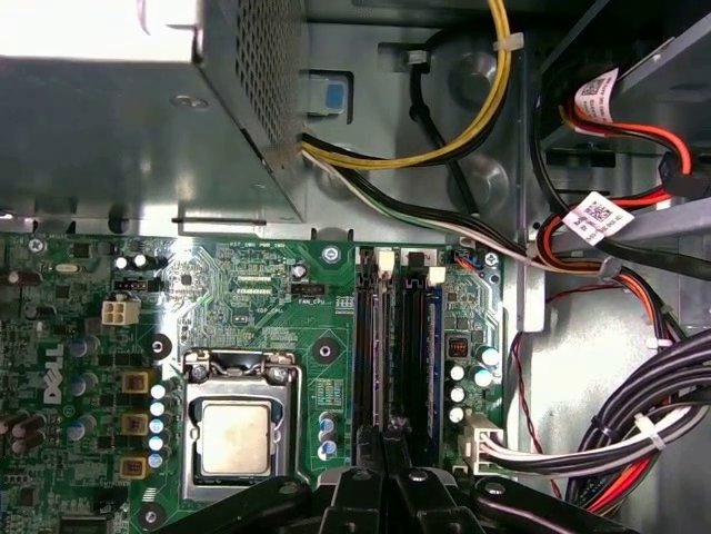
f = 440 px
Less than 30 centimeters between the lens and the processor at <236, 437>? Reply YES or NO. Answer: YES
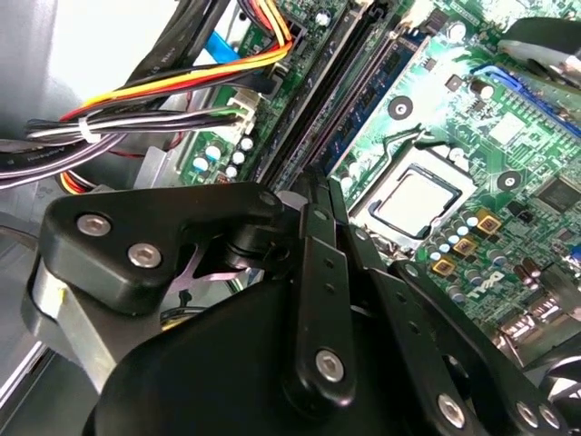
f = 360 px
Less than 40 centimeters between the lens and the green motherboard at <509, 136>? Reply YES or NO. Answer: YES
